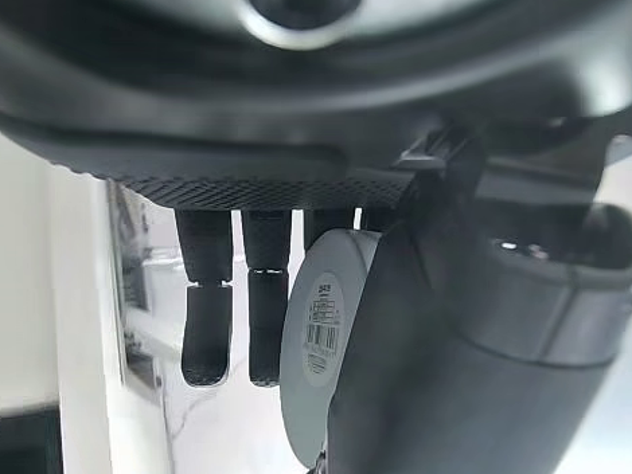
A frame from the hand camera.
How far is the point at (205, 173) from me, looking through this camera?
73 millimeters
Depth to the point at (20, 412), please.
350 millimeters
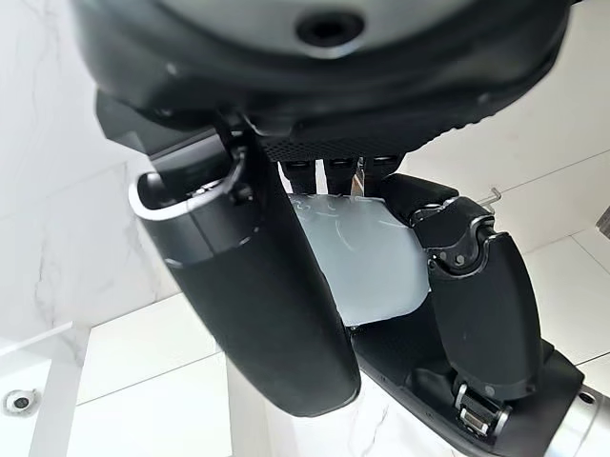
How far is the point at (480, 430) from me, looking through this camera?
148 millimeters
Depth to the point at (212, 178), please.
64 millimeters
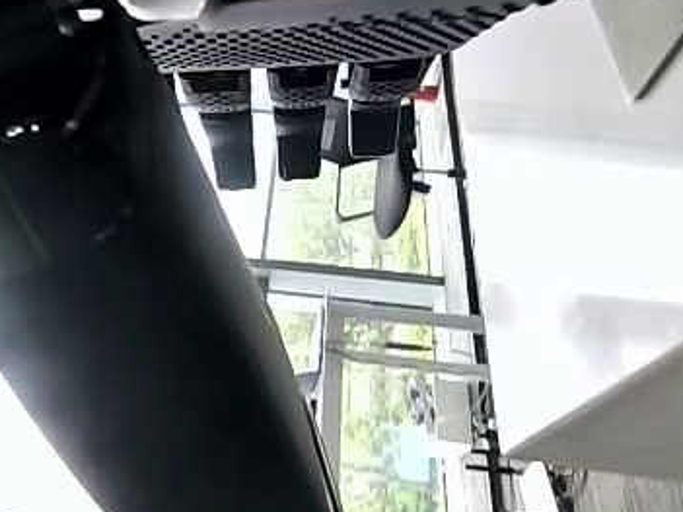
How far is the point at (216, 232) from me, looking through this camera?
74 millimeters
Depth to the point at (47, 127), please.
55 millimeters
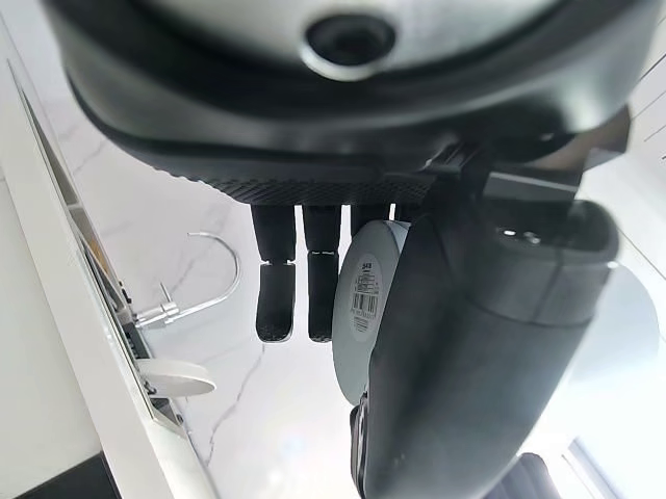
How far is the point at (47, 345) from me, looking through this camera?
351 millimeters
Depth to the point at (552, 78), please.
47 millimeters
